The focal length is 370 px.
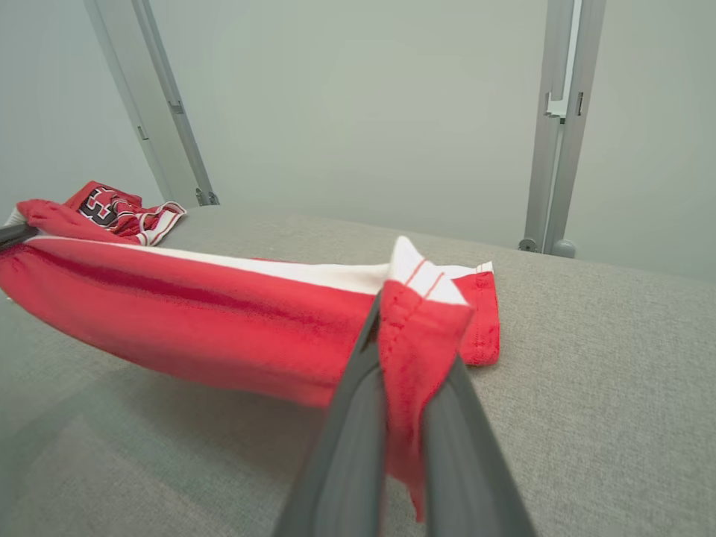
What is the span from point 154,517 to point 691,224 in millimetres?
758

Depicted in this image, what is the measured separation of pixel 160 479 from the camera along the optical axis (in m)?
0.255

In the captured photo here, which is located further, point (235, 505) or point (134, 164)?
point (134, 164)

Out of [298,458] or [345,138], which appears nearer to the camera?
[298,458]

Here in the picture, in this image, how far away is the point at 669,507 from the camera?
0.180 meters

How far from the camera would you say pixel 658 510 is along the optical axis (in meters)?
0.180

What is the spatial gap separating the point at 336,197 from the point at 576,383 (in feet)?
2.499

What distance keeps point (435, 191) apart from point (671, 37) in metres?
0.439

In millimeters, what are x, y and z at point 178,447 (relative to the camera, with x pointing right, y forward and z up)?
(-126, 271, -127)

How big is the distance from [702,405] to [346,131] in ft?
2.501

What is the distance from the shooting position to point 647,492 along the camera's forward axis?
18.9 centimetres

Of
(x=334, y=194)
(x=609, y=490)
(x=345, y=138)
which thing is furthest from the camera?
(x=334, y=194)

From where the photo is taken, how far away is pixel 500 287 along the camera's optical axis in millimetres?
363

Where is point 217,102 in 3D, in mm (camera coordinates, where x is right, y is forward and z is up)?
(-372, 1011, 442)

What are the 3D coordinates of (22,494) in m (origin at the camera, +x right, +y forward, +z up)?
(-0.239, 0.271, -0.161)

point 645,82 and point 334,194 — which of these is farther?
point 334,194

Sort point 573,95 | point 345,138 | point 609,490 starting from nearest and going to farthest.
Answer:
point 609,490 < point 573,95 < point 345,138

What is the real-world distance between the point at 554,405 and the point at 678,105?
1.698 ft

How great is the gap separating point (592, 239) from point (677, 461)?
531 mm

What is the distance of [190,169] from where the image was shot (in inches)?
46.30

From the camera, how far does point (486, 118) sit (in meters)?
0.638

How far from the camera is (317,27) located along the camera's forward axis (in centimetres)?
73.8

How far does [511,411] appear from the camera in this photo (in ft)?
0.799
